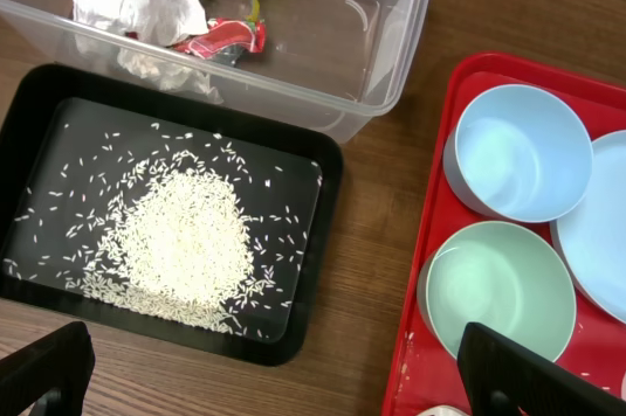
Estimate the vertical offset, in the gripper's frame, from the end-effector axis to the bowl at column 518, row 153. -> 1.6 inches down
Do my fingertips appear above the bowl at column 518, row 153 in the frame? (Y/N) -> N
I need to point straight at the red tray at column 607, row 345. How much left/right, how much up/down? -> 11.6 inches to the right and 7.3 inches down
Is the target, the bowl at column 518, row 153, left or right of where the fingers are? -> right
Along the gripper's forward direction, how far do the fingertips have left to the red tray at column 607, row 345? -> 7.0 inches
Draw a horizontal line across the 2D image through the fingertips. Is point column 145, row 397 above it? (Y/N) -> N
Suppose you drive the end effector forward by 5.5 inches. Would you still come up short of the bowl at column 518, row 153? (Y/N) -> Y
